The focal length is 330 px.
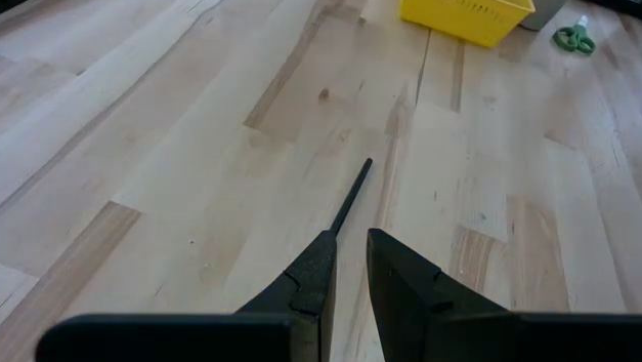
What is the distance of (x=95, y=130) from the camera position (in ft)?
0.738

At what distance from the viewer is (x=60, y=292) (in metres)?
0.166

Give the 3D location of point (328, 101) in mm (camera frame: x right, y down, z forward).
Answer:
(6, -69, 289)

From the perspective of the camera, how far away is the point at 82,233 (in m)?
0.185

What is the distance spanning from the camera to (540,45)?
1.425ft

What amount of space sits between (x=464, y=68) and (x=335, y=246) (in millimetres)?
343

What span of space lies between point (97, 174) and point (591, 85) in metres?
0.519

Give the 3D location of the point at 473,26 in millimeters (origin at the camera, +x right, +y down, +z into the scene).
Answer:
(176, -178, 381)

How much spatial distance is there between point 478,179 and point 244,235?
19.1 centimetres

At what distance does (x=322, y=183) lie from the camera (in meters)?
0.237

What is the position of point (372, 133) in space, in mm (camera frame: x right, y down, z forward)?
(42, -39, 276)

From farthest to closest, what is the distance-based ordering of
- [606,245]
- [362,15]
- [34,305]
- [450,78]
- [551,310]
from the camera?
[362,15] → [450,78] → [606,245] → [551,310] → [34,305]

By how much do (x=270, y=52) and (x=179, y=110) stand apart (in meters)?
0.109

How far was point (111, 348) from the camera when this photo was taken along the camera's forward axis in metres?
0.036

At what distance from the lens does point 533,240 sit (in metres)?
0.245

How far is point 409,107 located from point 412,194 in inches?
3.86

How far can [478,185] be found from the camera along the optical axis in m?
0.266

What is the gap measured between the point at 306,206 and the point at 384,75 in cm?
17.5

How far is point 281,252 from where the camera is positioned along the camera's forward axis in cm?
20.1

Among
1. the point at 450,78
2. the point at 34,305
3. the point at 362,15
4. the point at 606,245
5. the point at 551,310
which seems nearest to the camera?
the point at 34,305

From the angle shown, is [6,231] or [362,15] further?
[362,15]

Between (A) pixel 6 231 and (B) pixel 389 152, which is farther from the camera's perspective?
(B) pixel 389 152
